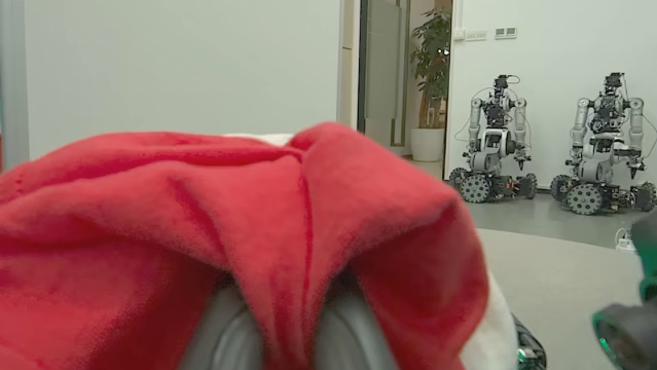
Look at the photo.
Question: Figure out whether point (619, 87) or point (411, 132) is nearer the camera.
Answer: Point (619, 87).

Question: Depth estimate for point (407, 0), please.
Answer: About 15.6 feet.

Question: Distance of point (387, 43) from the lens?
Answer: About 16.5 feet.

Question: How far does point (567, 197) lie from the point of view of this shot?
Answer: About 11.9 feet.

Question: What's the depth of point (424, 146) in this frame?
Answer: About 16.0 feet.

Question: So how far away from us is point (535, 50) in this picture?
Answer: About 12.9 feet.

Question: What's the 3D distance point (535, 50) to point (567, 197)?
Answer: About 3.7 feet.

